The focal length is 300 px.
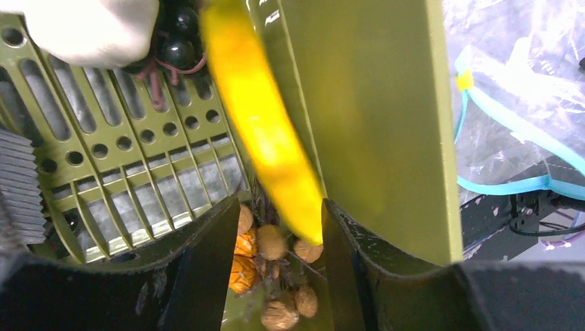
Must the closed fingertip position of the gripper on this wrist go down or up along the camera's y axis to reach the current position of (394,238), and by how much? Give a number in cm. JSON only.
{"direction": "down", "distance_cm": 2.2}

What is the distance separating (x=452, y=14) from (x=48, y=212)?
15.46 inches

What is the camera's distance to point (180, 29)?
0.572 ft

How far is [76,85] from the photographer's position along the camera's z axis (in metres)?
0.190

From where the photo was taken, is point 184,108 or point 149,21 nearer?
point 149,21

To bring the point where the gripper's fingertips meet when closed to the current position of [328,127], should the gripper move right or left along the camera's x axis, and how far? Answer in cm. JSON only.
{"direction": "right", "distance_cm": 2.9}

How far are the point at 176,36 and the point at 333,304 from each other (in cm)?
16.5

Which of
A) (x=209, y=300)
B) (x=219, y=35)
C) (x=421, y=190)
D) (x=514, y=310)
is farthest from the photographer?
(x=219, y=35)

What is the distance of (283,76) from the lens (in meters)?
0.208

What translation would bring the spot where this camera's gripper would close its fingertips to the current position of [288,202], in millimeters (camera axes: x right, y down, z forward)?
(4, 5, 38)

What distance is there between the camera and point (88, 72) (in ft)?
0.625

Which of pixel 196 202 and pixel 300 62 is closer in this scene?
pixel 300 62

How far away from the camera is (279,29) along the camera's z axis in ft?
0.635

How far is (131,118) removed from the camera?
0.675 ft

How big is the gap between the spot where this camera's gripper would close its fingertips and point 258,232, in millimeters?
41

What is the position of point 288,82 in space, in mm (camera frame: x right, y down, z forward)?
(-2, -59, 205)

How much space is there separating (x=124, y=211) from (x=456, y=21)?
359mm

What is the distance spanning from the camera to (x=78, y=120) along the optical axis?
0.195 meters

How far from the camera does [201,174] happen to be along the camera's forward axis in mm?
230

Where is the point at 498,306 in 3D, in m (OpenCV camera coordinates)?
(0.022, 0.015, 0.031)

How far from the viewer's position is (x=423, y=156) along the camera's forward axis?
0.407 ft

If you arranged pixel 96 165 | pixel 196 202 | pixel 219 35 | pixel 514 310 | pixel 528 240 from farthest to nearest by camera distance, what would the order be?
pixel 528 240, pixel 196 202, pixel 96 165, pixel 219 35, pixel 514 310

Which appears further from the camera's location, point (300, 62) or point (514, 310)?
point (300, 62)

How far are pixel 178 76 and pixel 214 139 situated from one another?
52 millimetres

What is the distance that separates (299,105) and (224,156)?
0.237ft

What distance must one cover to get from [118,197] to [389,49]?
200mm

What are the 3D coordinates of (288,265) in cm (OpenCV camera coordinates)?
(-0.2, 7.2, 21.9)
